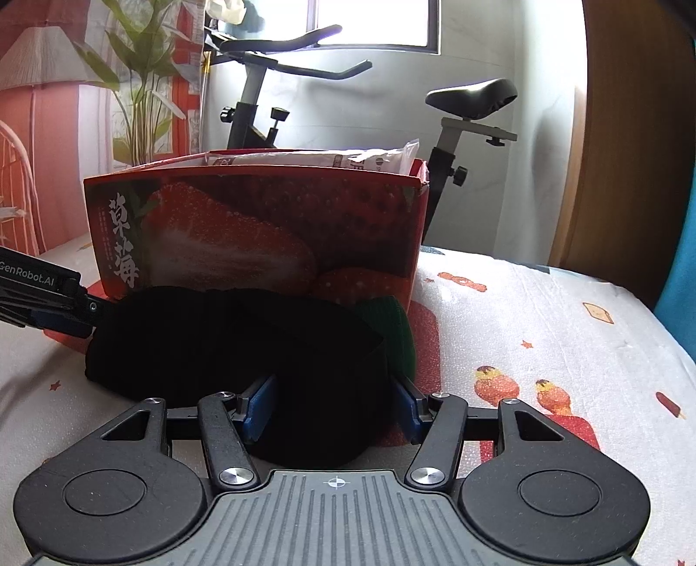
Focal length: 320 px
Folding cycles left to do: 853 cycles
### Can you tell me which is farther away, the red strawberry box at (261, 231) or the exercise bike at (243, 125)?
The exercise bike.

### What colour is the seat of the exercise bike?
Black

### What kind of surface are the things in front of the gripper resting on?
They are resting on a white cloth cover printed with small colourful pictures.

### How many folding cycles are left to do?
There are 853 folding cycles left to do.

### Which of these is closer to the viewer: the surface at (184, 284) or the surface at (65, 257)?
The surface at (184, 284).

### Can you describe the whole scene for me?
A gripper is close to a dark bundle of fabric that lies in front of a red box with strawberries pictured on it. A second gripper arm reaches in from the left. Behind the box are an exercise bike, a window and a leafy plant.

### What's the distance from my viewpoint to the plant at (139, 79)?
Around 499mm.

